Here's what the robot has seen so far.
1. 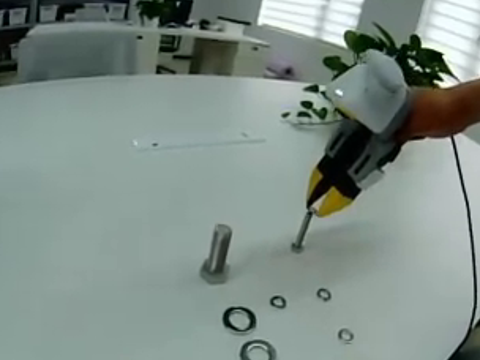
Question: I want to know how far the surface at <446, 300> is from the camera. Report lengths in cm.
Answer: ~40.1 centimetres

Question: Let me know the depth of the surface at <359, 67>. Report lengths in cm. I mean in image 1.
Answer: ~30.7 centimetres

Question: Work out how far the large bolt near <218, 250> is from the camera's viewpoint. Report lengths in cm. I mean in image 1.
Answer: ~34.0 centimetres

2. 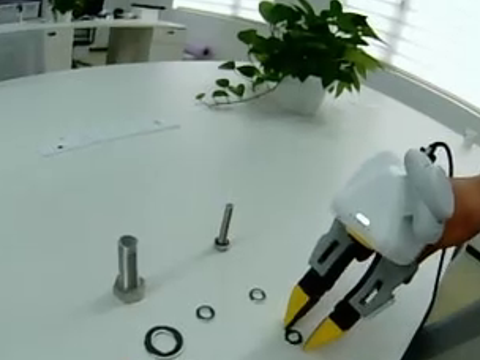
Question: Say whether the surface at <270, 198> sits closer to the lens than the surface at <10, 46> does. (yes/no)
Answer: yes

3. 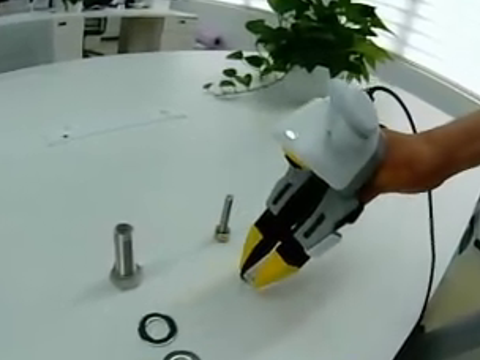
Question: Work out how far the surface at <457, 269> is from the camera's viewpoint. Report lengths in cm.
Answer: ~176.8 centimetres

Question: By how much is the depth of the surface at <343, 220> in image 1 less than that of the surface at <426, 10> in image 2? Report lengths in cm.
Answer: 159.1 centimetres

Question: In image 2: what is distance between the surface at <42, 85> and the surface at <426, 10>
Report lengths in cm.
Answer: ~266.4 centimetres

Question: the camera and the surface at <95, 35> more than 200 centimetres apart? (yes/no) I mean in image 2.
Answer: yes

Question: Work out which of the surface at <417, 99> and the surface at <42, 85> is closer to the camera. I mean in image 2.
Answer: the surface at <42, 85>

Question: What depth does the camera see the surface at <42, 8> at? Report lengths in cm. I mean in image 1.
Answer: ~398.6 centimetres

